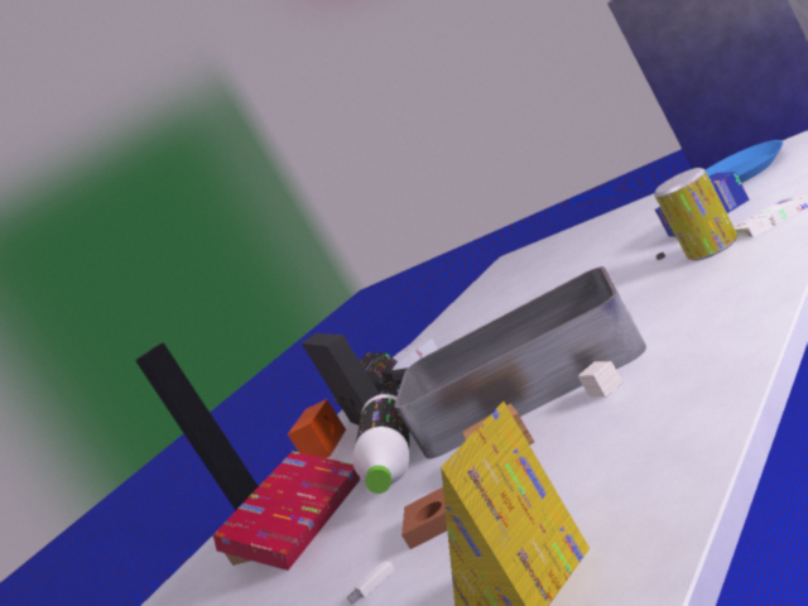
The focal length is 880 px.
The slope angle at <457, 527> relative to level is 90°.
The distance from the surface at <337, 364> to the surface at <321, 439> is 5.3 inches.
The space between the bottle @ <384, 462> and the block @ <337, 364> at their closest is 2.1 inches.
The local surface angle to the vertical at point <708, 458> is 90°.
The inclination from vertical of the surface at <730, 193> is 0°.
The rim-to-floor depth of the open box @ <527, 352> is 2.8 inches.
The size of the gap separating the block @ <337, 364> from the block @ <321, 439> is 0.6 inches.
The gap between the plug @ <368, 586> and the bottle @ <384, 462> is 5.7 inches.
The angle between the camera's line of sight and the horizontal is 10°.
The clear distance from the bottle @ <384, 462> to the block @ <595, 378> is 9.0 inches.
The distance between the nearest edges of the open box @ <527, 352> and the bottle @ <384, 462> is 0.3 inches.
